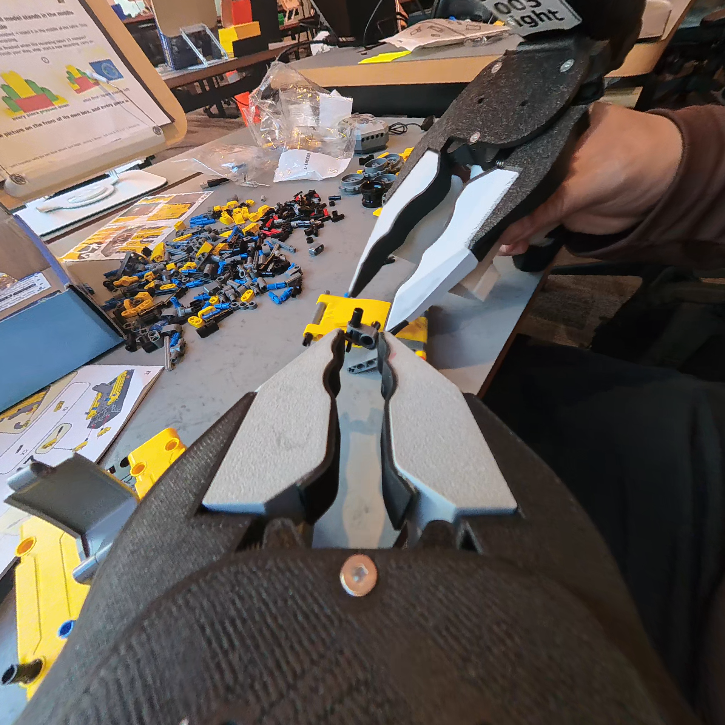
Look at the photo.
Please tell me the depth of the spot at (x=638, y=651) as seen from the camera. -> ~4.5 centimeters.
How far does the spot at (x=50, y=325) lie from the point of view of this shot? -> ~21.5 centimeters.
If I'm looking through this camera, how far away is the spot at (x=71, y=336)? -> ~22.8 centimeters.
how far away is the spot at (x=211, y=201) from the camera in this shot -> ~44.7 centimeters.
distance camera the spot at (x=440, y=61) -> ~51.6 centimeters.
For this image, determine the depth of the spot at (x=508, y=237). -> ~17.0 centimeters.
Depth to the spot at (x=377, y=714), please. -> ~3.7 centimeters.
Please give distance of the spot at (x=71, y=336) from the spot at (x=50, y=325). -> ~1.4 centimeters.
